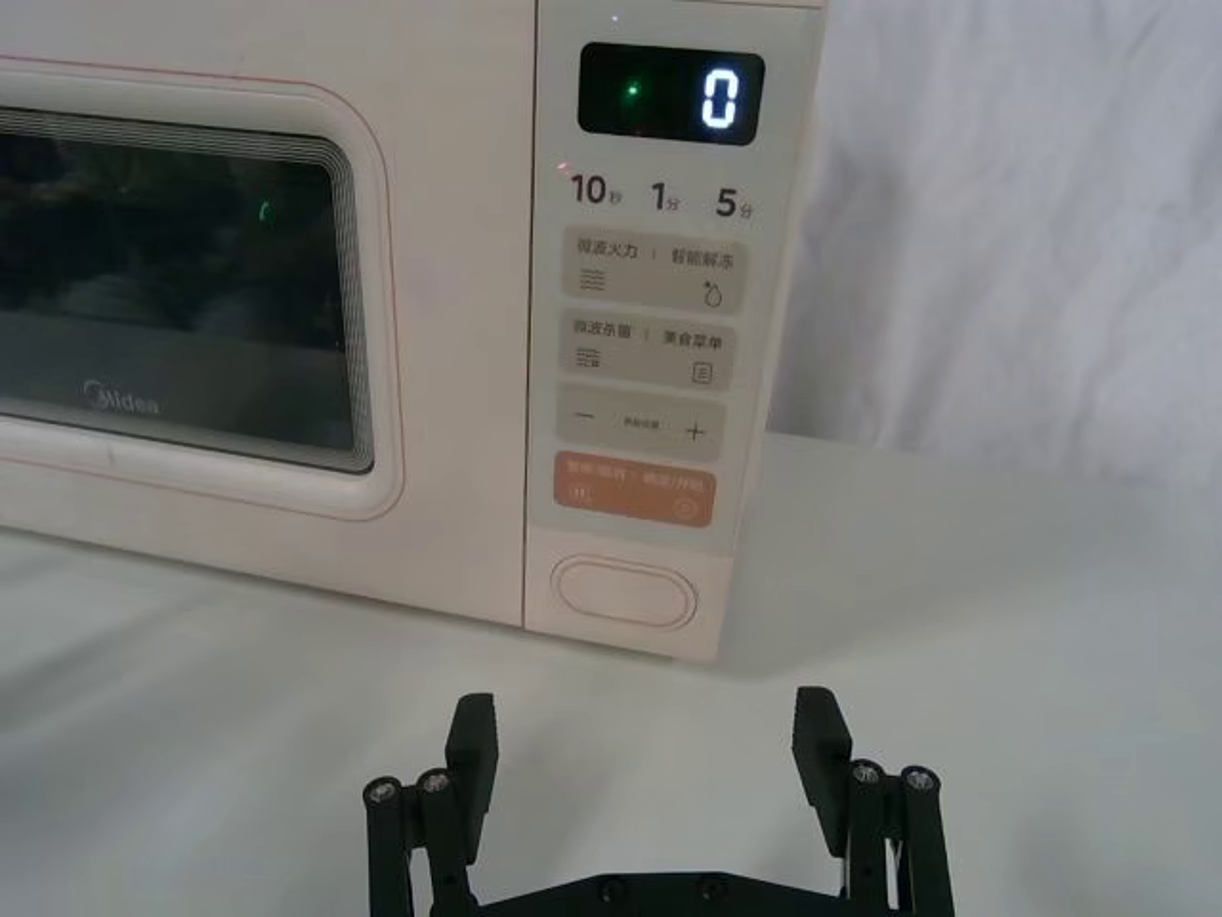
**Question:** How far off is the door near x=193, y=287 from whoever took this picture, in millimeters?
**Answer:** 279

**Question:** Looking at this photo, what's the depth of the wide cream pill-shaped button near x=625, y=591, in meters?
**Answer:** 0.294

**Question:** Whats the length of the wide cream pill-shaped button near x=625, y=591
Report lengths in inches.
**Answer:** 2.3

